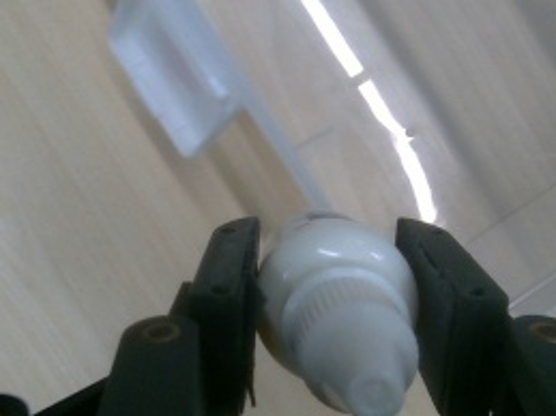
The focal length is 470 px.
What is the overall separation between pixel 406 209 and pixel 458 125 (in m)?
0.056

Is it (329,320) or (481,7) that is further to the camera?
(481,7)

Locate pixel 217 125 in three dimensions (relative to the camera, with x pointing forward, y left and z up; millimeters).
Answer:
(196, 25, 34)

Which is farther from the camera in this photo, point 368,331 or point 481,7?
point 481,7

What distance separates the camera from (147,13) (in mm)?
194

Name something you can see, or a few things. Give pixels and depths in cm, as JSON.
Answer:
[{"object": "white bottle", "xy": [340, 320], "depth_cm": 7.0}]

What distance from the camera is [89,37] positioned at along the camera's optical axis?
267mm

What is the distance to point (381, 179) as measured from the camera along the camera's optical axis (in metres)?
0.269

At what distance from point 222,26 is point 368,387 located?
0.803 ft

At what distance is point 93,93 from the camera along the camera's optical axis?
0.268 m

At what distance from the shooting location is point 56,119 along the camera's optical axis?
268 mm

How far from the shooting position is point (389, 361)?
64 mm

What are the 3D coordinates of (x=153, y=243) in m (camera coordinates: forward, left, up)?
(0.268, 0.071, -0.020)

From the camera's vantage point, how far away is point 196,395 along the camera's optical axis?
0.056 meters

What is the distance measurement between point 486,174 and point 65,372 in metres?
0.270

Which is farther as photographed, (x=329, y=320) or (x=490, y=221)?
(x=490, y=221)

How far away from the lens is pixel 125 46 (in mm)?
214
